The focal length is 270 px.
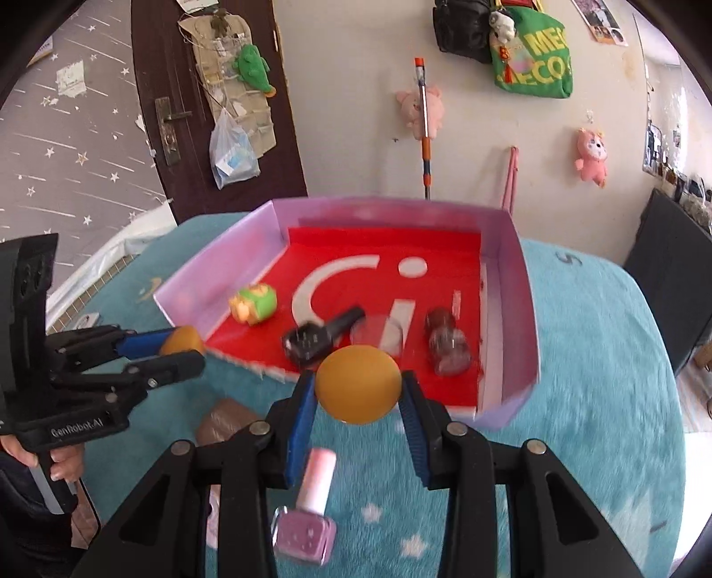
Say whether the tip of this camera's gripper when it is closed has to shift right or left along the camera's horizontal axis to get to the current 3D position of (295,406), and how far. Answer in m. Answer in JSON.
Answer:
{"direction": "left", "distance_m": 0.023}

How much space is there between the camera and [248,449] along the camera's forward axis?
6.8 cm

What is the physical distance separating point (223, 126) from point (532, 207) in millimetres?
1321

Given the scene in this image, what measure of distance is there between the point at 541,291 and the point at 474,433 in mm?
245

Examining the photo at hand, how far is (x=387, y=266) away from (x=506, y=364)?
0.565ft

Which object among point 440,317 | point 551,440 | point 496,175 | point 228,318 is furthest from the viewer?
point 496,175

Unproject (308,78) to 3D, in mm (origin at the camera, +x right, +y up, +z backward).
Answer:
(-234, 1112, -949)

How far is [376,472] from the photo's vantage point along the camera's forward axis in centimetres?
15.0

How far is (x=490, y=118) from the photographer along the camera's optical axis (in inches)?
32.08

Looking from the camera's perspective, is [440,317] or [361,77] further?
[361,77]

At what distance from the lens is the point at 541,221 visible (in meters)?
1.00

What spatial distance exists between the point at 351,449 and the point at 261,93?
128.6cm

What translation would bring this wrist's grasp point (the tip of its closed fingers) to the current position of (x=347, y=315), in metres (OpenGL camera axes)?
(-0.009, 0.030, -0.108)

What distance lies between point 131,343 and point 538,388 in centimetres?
30.3

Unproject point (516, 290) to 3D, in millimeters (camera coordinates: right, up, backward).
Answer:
(127, 15, -189)

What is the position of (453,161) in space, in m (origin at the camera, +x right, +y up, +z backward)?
(0.425, 0.644, -1.017)

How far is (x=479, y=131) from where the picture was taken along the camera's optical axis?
875 mm

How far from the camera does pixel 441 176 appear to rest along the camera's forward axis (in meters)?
1.09

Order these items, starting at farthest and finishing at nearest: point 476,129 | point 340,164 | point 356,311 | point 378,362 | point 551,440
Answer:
1. point 340,164
2. point 476,129
3. point 356,311
4. point 551,440
5. point 378,362

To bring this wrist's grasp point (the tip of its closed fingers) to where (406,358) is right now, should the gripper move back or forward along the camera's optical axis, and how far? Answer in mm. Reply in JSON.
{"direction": "forward", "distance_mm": 84}

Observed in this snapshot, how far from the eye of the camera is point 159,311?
1.024 ft

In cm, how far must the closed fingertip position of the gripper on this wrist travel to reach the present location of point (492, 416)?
8.3

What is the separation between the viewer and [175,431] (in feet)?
0.59

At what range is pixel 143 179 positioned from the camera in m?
0.54

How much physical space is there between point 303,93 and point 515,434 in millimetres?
1489

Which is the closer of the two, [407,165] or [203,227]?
[203,227]

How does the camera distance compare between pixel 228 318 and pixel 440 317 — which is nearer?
pixel 440 317
